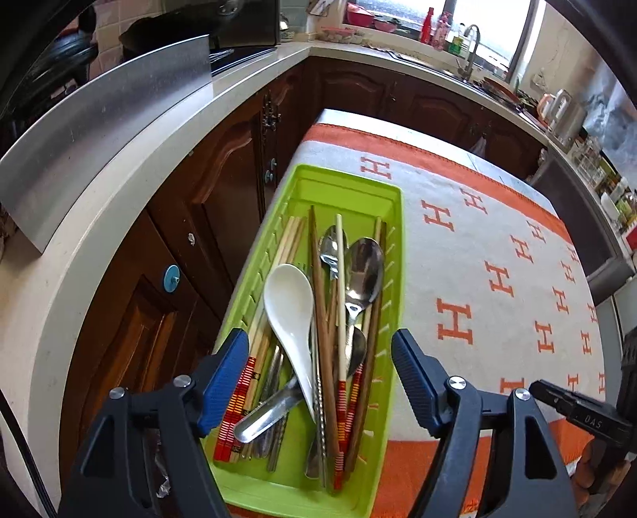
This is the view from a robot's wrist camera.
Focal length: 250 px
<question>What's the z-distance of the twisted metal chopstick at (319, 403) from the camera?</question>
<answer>6.0in</answer>
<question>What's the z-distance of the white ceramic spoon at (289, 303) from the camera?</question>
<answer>7.3in</answer>
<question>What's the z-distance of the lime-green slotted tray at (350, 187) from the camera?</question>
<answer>10.0in</answer>
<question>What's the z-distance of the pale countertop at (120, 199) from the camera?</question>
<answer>5.6in</answer>
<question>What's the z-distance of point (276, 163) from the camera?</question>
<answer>26.5in</answer>
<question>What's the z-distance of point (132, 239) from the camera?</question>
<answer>7.6in</answer>
